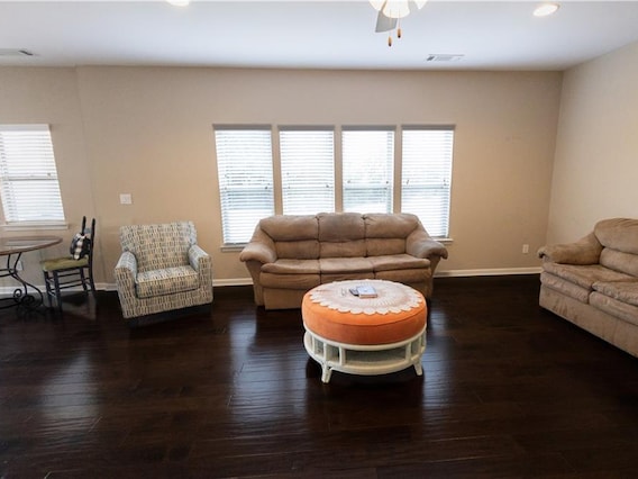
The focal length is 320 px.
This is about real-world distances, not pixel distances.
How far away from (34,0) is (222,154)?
207cm

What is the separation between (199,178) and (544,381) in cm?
412

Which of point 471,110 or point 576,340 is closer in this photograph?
point 576,340

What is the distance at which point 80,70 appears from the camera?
388 cm

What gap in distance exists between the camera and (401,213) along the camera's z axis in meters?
4.36

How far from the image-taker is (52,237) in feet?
13.1

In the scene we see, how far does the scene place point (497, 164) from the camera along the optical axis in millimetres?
4289

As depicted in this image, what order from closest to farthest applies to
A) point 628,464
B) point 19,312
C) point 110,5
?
point 628,464 < point 110,5 < point 19,312

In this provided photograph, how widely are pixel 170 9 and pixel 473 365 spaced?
142 inches

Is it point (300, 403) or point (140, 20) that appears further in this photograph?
point (140, 20)

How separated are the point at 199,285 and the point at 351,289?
1698 mm

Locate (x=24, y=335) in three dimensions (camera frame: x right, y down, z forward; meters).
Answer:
(-2.75, 0.90, 3.14)

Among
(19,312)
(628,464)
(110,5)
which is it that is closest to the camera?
(628,464)

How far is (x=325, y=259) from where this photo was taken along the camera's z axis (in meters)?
3.94

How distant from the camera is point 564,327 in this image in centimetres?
295

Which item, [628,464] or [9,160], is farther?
[9,160]

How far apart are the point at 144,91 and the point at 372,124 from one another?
2812mm

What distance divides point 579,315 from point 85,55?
18.2ft

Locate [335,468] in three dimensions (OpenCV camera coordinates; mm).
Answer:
(86, 1166, 1641)

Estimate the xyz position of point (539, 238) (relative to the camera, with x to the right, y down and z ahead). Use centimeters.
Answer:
(318, -1, 450)

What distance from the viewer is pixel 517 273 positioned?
4.54 metres

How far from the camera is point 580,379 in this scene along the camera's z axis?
7.30ft

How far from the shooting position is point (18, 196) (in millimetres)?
4170
